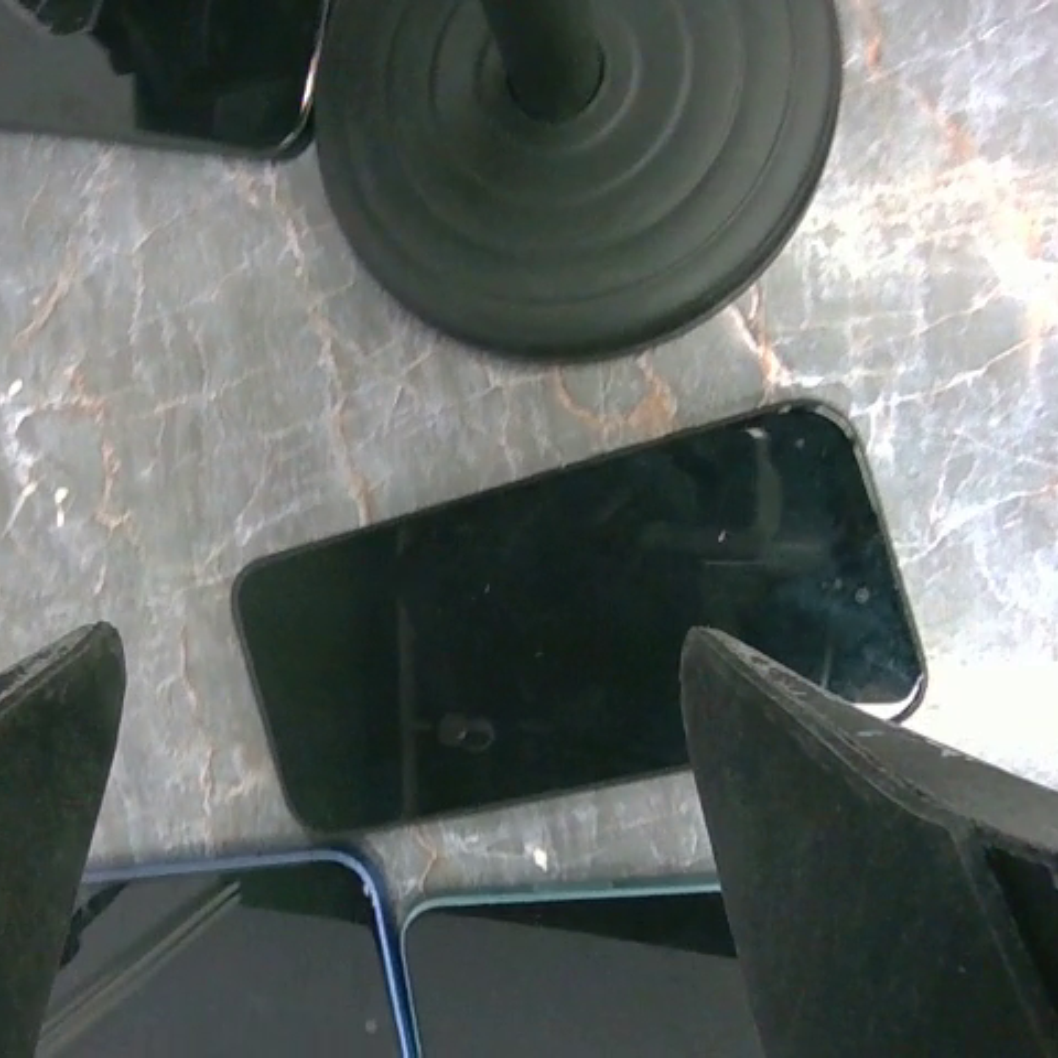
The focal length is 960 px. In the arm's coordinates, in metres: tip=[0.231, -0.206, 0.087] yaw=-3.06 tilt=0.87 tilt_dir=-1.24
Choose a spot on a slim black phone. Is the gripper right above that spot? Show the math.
Slim black phone: at (228, 953)
Going straight down, the gripper lands at: (496, 598)
Offset right in the image ≈ -0.069 m
Offset up in the image ≈ -0.092 m
Image right, in the arm's axes = (cos(yaw), sin(yaw)) = (cos(-3.06), sin(-3.06)) = (-0.997, -0.082)
Image up, in the arm's axes = (-sin(yaw), cos(yaw)) = (0.082, -0.997)
Move = offset right × image right + offset up × image up = -0.069 × (-0.997, -0.082) + (-0.092) × (0.082, -0.997) = (0.061, 0.097) m
Goal = tip + move = (0.231, -0.206) + (0.061, 0.097) = (0.292, -0.109) m
Distance to move = √(0.061² + 0.097²) = 0.115 m
Lined up (within 0.02 m)? 0.115 ≥ 0.02, so no
